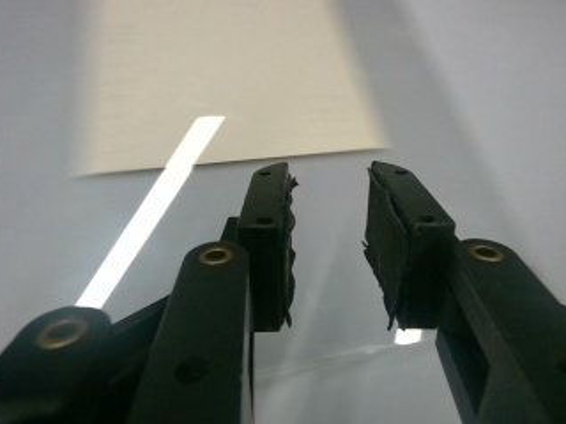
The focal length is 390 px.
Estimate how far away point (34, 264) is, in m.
0.138
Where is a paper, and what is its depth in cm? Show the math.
Location: (250, 62)
Endpoints: (85, 88), (358, 64)
Span in the image = sqrt((358 - 85)^2 + (88 - 64)^2) = 274 px
Real span: about 13.8 cm
Depth = focal length * real span / span in the image = 390 * 13.8 / 274 = 19.6 cm
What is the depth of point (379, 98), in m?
0.204
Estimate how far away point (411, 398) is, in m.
0.135
